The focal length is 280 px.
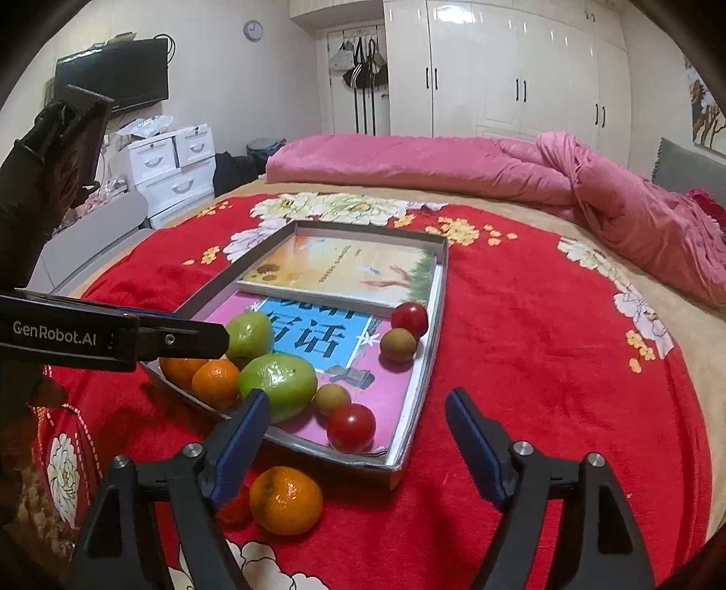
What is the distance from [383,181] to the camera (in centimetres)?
66.7

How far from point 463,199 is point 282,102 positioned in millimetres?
2617

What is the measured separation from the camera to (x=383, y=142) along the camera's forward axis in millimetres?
750

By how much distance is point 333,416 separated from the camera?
0.501ft

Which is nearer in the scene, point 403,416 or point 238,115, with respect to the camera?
point 403,416

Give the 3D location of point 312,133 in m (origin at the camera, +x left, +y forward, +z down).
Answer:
(0.560, 2.755, -2.194)

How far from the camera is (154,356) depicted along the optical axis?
9.9cm

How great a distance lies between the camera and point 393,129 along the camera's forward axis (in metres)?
2.209

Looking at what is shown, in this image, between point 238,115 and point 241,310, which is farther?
point 238,115

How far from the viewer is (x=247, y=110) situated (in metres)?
1.759

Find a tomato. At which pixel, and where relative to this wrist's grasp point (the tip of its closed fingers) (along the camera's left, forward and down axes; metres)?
(350, 428), offset (0.006, 0.015, 0.024)

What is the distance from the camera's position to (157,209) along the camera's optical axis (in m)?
1.066

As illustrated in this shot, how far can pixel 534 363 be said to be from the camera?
7.79 inches

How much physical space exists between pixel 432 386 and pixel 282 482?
12.2cm

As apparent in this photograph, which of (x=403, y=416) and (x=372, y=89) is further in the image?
(x=372, y=89)

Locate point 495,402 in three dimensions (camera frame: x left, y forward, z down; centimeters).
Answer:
(-9.7, 17.6, 6.0)

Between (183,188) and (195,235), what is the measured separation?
1.131 meters

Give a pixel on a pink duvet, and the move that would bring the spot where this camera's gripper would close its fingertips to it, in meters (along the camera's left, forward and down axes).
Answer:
[454, 168], offset (-0.239, 0.477, -0.416)

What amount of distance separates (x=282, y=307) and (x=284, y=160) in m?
0.704
